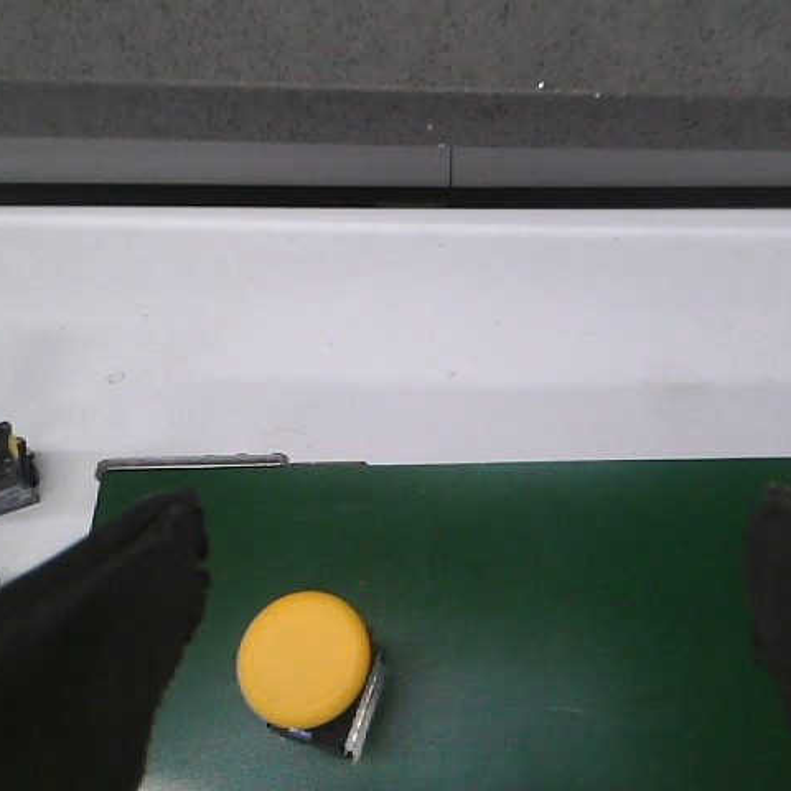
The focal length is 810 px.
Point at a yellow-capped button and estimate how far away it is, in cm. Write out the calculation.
Position in the image: (305, 661)
Endpoints: (257, 617), (351, 702)
Apparent size = sqrt((351 - 257)^2 + (702 - 617)^2) = 127 px
Real size: about 4.0 cm
Depth = focal length * real size / apparent size = 810 * 4.0 / 127 = 25.5 cm
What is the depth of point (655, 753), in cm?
29.2
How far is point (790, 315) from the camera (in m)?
0.476
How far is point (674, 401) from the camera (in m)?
0.442
